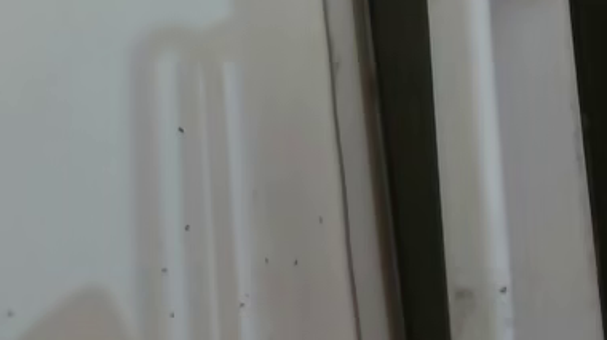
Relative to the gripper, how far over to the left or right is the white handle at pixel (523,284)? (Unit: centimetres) I'd say 4.2 centimetres to the right.
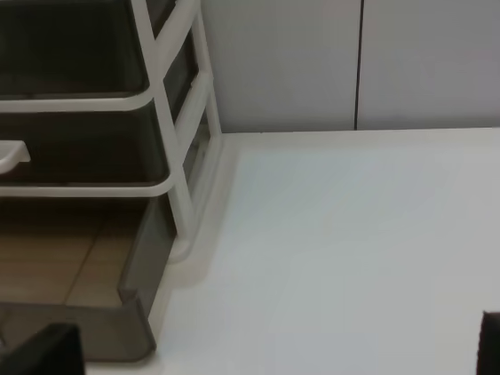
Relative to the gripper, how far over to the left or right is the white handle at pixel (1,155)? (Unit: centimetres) I'd say 20.1 centimetres to the left.
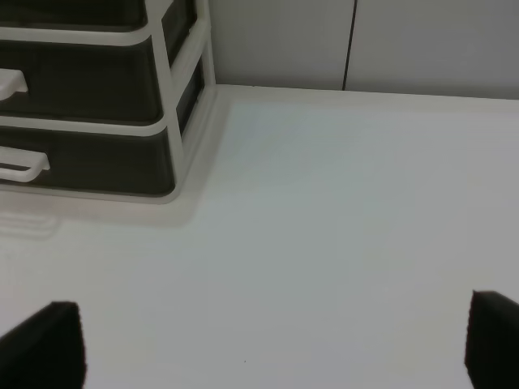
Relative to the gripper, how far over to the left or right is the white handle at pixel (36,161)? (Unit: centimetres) I'd say 19.8 centimetres to the left.
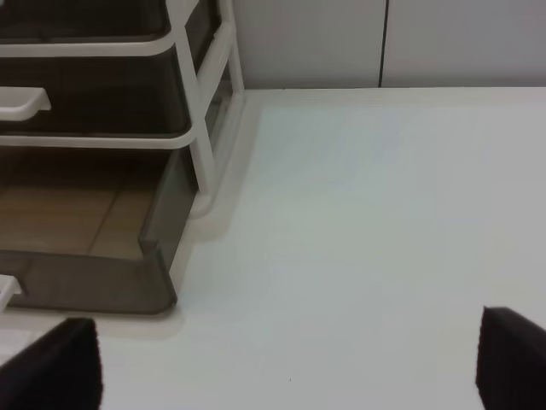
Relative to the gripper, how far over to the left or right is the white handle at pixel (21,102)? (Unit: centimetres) I'd say 18.8 centimetres to the left.
